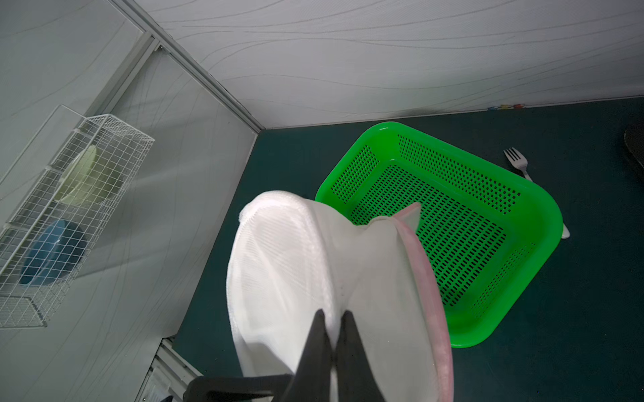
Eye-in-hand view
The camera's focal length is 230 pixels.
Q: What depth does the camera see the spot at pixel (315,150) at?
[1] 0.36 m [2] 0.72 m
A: 2
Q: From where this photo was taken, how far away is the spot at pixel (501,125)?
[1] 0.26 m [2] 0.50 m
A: 2
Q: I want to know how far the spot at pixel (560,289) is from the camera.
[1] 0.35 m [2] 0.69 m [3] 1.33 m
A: 1
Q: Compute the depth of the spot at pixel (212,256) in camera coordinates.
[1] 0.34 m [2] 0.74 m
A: 2
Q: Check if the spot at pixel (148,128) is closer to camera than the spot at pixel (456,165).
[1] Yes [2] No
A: 2
